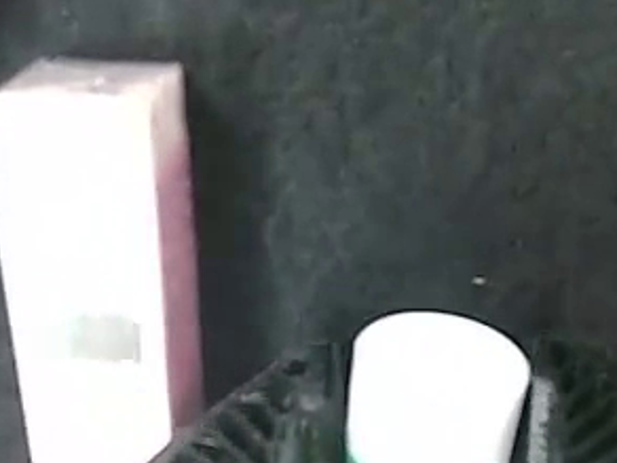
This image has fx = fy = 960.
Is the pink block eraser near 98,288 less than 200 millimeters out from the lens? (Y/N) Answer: Y
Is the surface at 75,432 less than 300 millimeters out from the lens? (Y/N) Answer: Y
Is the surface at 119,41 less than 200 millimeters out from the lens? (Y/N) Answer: Y
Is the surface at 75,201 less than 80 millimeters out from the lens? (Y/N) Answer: N
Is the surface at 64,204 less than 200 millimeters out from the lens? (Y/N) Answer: Y
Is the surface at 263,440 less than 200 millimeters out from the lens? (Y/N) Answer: Y
